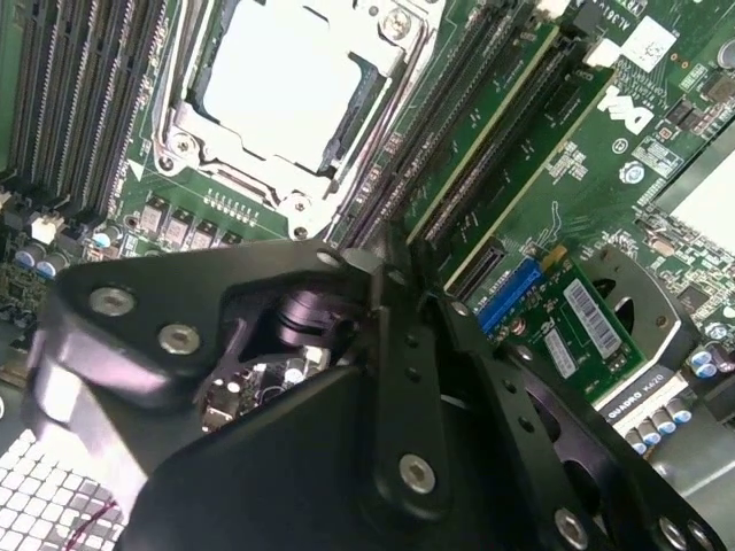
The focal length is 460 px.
**Question:** The spot at pixel <423, 245> closer than 8.8 cm to the lens?
**Answer:** no

**Question:** The spot at pixel <223, 312> closer than 3.9 cm to the lens?
**Answer:** no

**Question:** The spot at pixel <478, 195> closer than 9.6 cm to the lens?
**Answer:** no

**Question:** The spot at pixel <334, 180> closer than 10 cm to the lens?
**Answer:** no

**Question:** The spot at pixel <223, 250> closer than 4 cm to the lens?
**Answer:** no

**Question:** The spot at pixel <85, 448> closer than 10 cm to the lens?
**Answer:** yes

**Question:** I'd like the distance from the camera to the spot at pixel <320, 146>.
**Answer:** 15.8 cm

